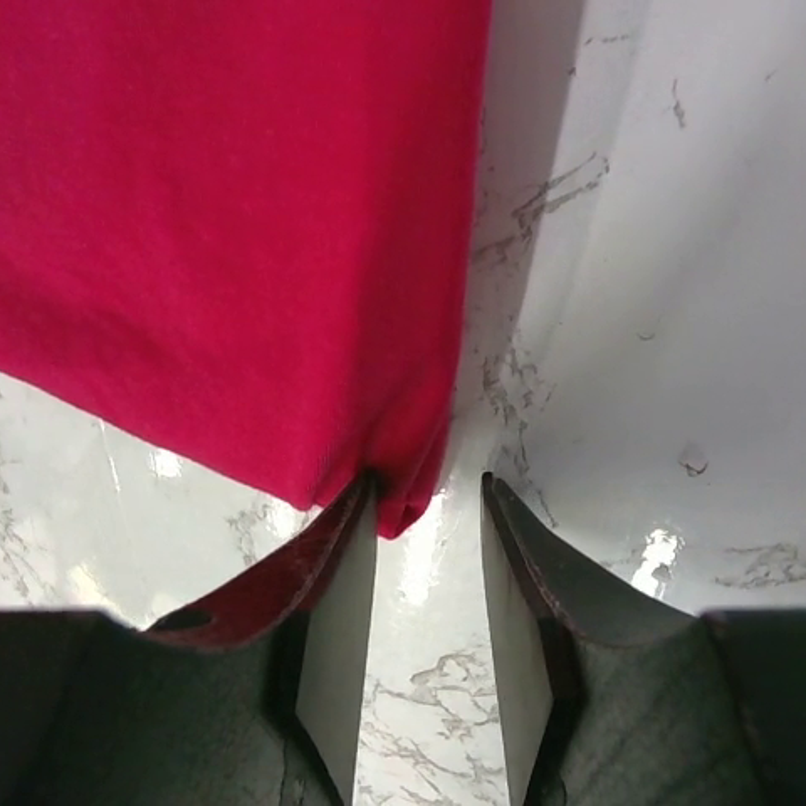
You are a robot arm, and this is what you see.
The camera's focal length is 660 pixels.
Is the red cloth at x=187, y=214 to your left, gripper-wise? Reply YES or NO.
YES
How far forward must the end effector still travel before its fingertips draw level with the red cloth (cm)?
Approximately 3.5 cm
